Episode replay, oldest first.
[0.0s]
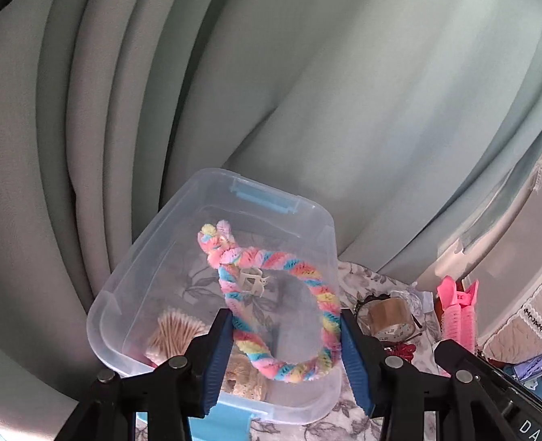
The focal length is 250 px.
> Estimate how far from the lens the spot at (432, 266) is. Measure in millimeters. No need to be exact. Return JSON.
{"value_mm": 537}
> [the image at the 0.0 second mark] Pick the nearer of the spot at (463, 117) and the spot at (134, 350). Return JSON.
{"value": "spot at (134, 350)"}
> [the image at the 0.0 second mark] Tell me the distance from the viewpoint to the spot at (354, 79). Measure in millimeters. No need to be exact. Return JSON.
{"value_mm": 297}
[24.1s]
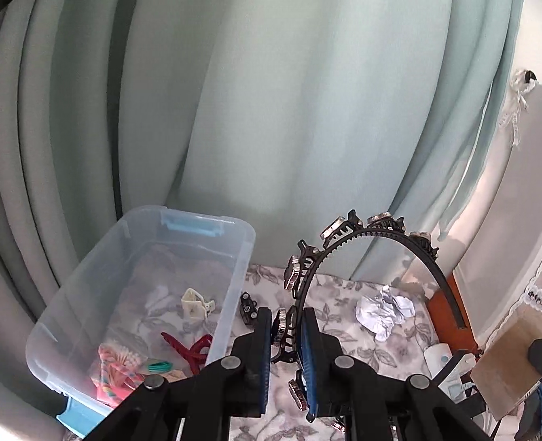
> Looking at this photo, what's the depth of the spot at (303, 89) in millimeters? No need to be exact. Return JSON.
{"value_mm": 288}
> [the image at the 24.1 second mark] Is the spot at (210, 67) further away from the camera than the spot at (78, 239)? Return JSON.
{"value": false}
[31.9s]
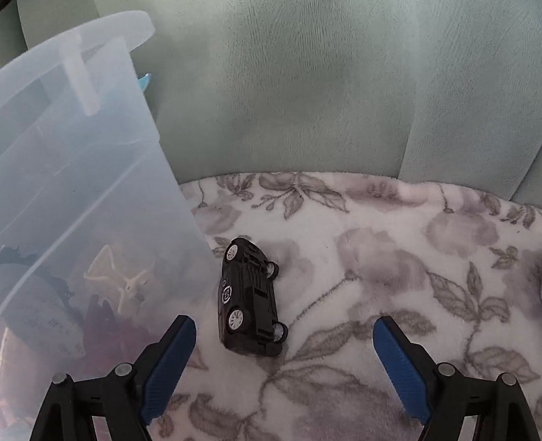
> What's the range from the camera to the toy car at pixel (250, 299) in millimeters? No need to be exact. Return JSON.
{"value_mm": 128}
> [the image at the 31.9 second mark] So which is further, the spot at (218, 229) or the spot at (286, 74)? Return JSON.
{"value": "spot at (218, 229)"}
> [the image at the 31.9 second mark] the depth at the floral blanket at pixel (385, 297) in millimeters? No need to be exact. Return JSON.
{"value_mm": 124}
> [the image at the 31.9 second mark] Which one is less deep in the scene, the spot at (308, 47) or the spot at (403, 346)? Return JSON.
{"value": "spot at (403, 346)"}
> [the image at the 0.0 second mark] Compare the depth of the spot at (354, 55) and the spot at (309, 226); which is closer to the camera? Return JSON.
{"value": "spot at (354, 55)"}
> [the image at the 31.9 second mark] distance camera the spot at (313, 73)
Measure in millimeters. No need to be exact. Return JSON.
{"value_mm": 131}
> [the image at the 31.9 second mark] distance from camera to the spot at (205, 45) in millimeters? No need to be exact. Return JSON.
{"value_mm": 118}
